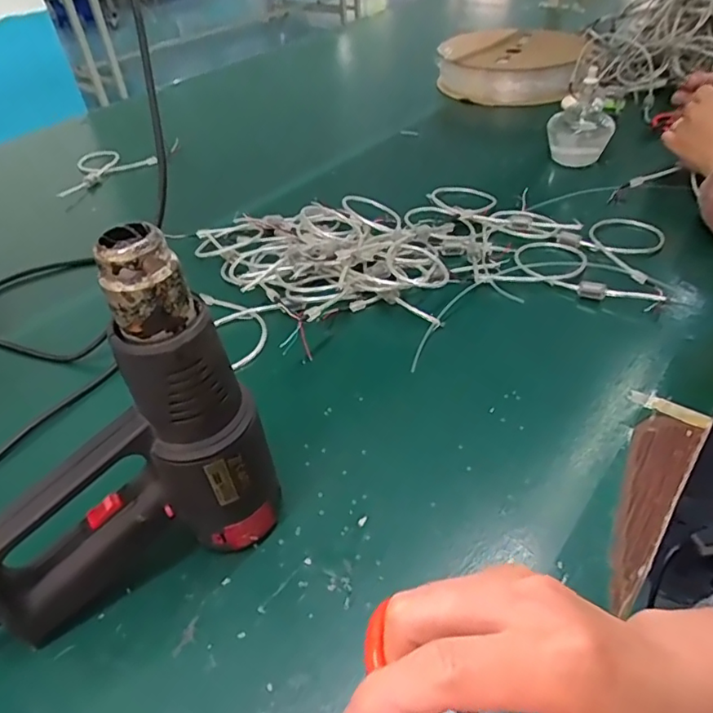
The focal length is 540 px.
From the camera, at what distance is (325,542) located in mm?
379

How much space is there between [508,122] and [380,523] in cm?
88.6

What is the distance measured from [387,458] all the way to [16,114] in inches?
67.29

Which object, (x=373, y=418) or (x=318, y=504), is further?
(x=373, y=418)

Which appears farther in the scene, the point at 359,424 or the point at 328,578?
the point at 359,424

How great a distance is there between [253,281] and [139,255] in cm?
33.3

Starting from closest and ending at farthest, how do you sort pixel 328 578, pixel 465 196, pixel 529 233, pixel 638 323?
pixel 328 578 → pixel 638 323 → pixel 529 233 → pixel 465 196

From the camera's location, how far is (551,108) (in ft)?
3.182

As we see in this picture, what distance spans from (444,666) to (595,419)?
331 millimetres

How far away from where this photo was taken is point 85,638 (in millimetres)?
341

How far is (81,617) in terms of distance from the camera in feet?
1.153

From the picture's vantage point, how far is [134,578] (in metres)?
0.366

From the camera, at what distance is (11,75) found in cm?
154.3

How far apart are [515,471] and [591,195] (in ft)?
1.647

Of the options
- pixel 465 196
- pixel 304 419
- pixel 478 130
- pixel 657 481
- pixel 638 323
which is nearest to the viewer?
pixel 657 481

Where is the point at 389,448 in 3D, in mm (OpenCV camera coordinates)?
(27, 75, 438)

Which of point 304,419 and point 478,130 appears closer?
point 304,419

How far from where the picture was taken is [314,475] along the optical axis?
0.420 metres

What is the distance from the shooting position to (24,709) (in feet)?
1.025

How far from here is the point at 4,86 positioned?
1.533m

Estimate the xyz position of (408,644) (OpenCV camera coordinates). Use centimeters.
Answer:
(1.7, 9.5, 17.8)

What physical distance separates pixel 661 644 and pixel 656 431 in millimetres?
272

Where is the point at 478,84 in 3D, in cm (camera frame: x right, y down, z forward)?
(22.4, -50.0, 99.1)
